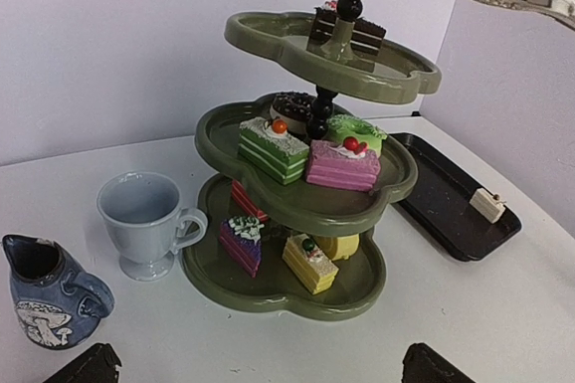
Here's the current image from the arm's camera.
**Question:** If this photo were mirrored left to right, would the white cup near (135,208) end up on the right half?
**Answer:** Yes.

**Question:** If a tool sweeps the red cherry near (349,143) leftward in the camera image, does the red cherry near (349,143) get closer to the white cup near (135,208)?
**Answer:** Yes.

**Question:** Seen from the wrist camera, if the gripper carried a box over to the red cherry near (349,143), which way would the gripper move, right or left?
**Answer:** Right.

